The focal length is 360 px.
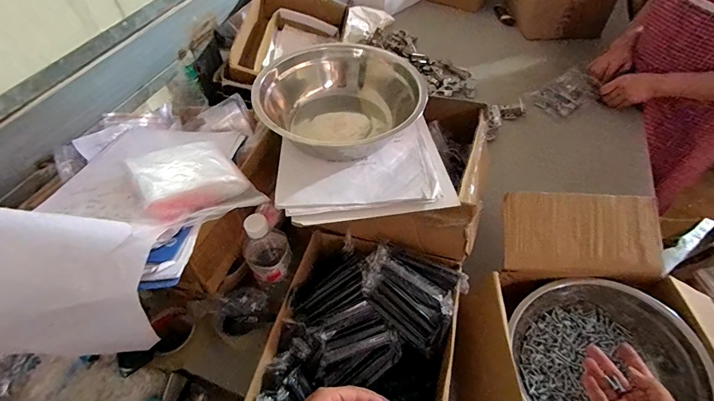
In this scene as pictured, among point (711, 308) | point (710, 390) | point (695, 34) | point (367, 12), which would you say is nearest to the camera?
point (710, 390)

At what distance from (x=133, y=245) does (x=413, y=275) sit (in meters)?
0.365

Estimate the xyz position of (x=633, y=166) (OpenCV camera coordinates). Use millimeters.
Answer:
(630, -78, 829)

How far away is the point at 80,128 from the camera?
58.2cm

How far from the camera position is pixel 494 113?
0.948 metres

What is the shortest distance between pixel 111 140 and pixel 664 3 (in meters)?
1.326

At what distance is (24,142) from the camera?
1.693 feet

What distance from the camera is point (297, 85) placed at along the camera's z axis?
1.922 ft

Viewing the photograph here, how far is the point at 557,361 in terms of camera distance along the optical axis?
55.2 cm

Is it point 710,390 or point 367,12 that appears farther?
point 367,12

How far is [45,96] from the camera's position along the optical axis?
1.710ft

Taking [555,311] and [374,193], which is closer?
[374,193]

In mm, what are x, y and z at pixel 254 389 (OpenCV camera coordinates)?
(-134, 246, 473)

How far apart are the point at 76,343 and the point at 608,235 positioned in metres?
0.745

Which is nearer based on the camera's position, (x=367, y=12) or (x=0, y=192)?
(x=0, y=192)

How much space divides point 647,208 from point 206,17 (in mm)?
873

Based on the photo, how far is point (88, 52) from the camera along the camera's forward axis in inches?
21.99

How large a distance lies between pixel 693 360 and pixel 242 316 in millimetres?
661

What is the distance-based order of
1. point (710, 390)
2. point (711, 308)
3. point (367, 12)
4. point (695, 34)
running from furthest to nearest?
1. point (367, 12)
2. point (695, 34)
3. point (711, 308)
4. point (710, 390)

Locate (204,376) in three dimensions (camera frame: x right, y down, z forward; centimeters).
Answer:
(-25.2, 29.1, 60.1)

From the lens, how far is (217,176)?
0.489 m

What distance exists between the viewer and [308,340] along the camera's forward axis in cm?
54.1

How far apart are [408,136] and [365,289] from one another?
24.4 centimetres
